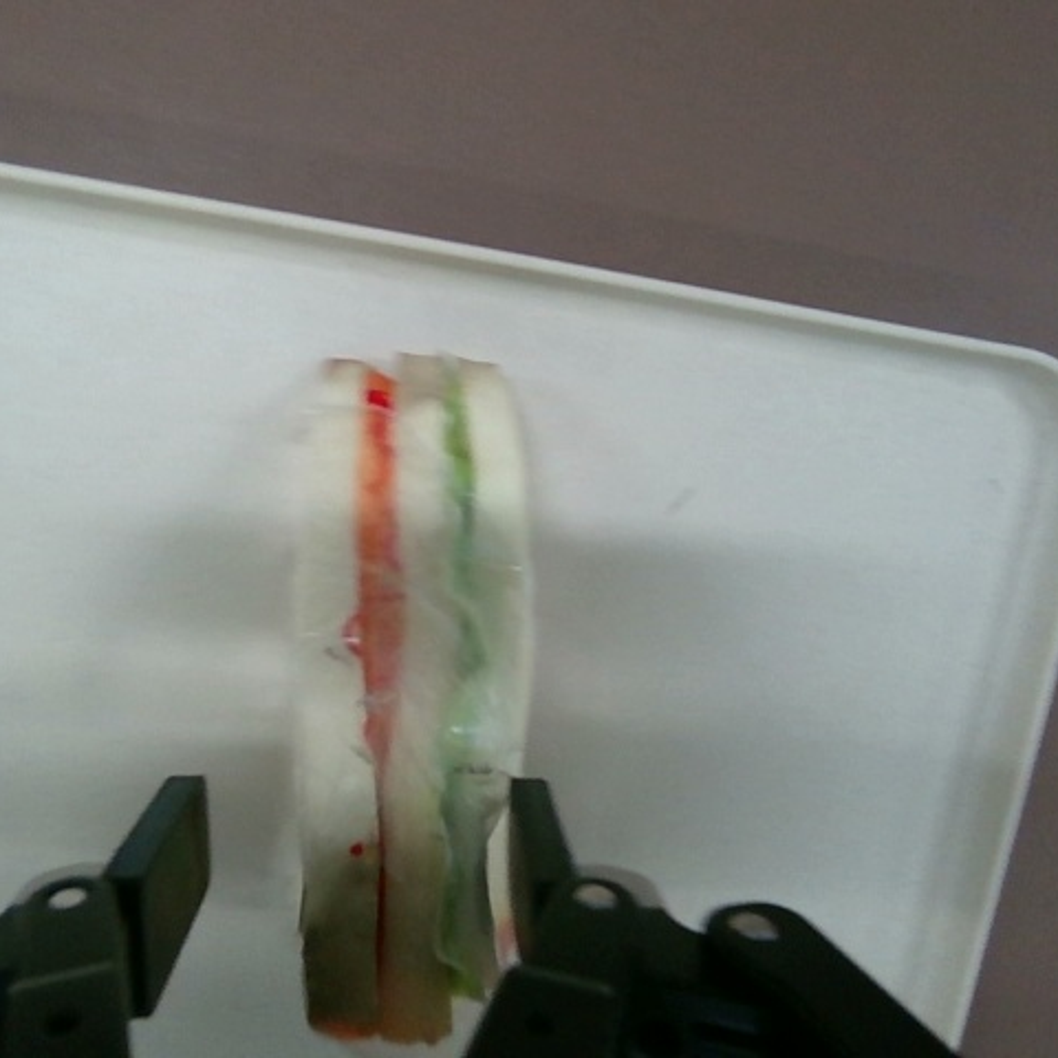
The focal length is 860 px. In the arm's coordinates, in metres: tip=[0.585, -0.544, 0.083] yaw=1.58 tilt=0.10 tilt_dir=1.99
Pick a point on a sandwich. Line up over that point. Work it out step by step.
Sandwich: pixel (408, 662)
Spot straight below the gripper: (360, 800)
Error right in the image ~ 0.010 m
Error up in the image ~ 0.026 m
Image right, in the arm's axes = (cos(yaw), sin(yaw)) = (cos(1.58), sin(1.58)) = (-0.009, 1.000)
Image up, in the arm's axes = (-sin(yaw), cos(yaw)) = (-1.000, -0.009)
Move = error right * image right + error up * image up = 0.010 * (-0.009, 1.000) + 0.026 * (-1.000, -0.009) = (-0.026, 0.010) m
Goal = tip + move = (0.585, -0.544) + (-0.026, 0.010) = (0.559, -0.534) m
Length of the move = sqrt((-0.026)**2 + 0.010**2) = 0.028 m
Already lined up (within 0.02 m)? 0.028 >= 0.02, so no
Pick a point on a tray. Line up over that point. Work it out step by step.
Tray: pixel (1, 441)
Spot straight below the gripper: (360, 800)
Error right in the image ~ -0.088 m
Error up in the image ~ 0.071 m
Image right, in the arm's axes = (cos(yaw), sin(yaw)) = (cos(1.58), sin(1.58)) = (-0.009, 1.000)
Image up, in the arm's axes = (-sin(yaw), cos(yaw)) = (-1.000, -0.009)
Move = error right * image right + error up * image up = -0.088 * (-0.009, 1.000) + 0.071 * (-1.000, -0.009) = (-0.070, -0.089) m
Goal = tip + move = (0.585, -0.544) + (-0.070, -0.089) = (0.515, -0.633) m
Length of the move = sqrt((-0.070)**2 + (-0.089)**2) = 0.113 m
Already lined up (within 0.02 m)? 0.113 >= 0.02, so no
